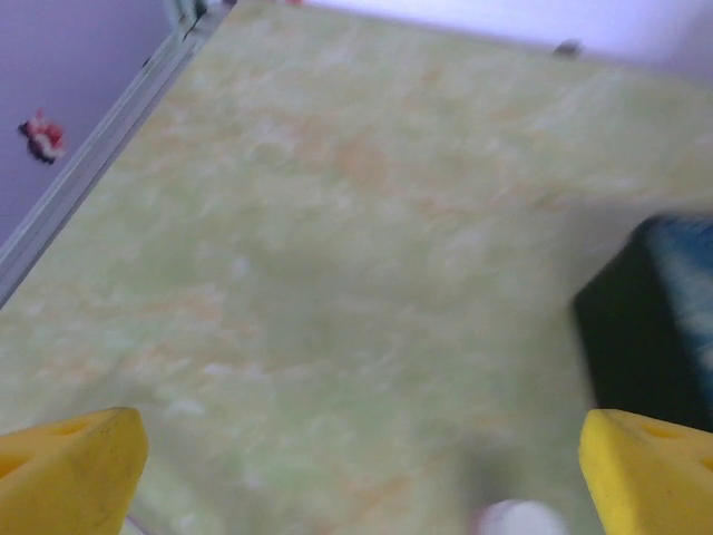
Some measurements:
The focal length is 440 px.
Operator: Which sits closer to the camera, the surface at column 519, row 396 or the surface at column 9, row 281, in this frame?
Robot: the surface at column 519, row 396
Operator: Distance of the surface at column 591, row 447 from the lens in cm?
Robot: ~9.0 centimetres
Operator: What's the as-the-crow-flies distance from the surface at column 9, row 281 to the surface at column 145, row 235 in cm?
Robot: ~10.2 centimetres
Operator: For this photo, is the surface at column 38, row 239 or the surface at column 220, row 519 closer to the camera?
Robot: the surface at column 220, row 519
